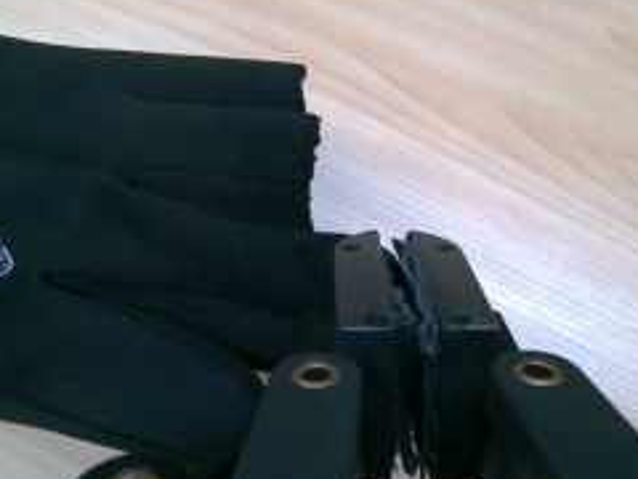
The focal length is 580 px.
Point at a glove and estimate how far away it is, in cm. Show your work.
Pixel: (3, 283)
Endpoints: (14, 419), (76, 166)
Apparent size = √((76 − 14)² + (419 − 166)²) = 260 px
Physical size ≈ 7.6 cm
Depth = focal length × physical size / apparent size = 580 × 7.6 / 260 = 17.0 cm
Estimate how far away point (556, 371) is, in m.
0.071
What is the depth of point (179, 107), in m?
0.190
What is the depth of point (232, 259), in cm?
17.2
